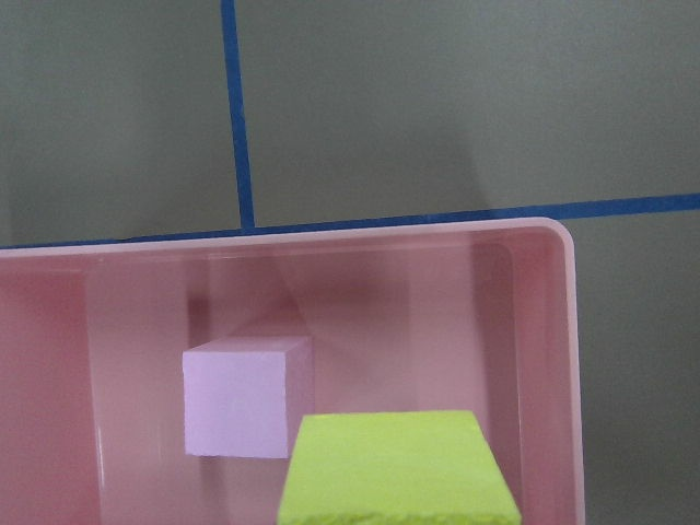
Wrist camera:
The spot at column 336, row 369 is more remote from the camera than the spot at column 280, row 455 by 5.7 centimetres.
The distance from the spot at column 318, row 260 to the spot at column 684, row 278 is 22.9 centimetres.
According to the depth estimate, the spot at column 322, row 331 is 34.3 centimetres from the camera.
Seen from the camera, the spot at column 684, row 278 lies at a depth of 31.0 centimetres.
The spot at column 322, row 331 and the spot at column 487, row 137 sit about 16.8 centimetres from each other.
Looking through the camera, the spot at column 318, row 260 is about 34.2 centimetres away.
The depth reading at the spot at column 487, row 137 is 32.5 centimetres.
